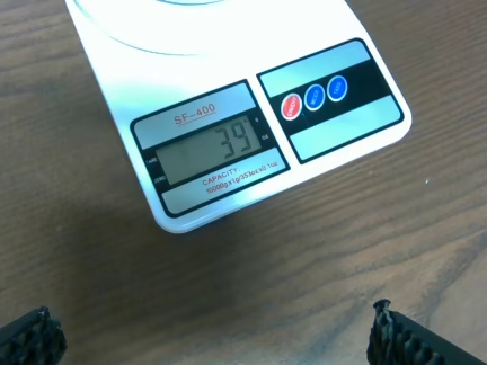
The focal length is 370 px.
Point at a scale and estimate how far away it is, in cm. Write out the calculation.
Position in the image: (253, 95)
Edges: (114, 121), (357, 19)
Size in pixels = sqrt((357 - 114)^2 + (121 - 19)^2) = 264 px
Real size: about 15.1 cm
Depth = focal length * real size / size in pixels = 370 * 15.1 / 264 = 21.2 cm
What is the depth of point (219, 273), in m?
0.19
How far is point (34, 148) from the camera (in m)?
0.20
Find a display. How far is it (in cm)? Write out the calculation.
Position in the image: (228, 141)
Edges: (162, 167), (253, 131)
Size in pixels = sqrt((253 - 162)^2 + (167 - 131)^2) = 98 px
Real size: about 5.1 cm
Depth = focal length * real size / size in pixels = 370 * 5.1 / 98 = 19.3 cm
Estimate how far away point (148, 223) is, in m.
0.19
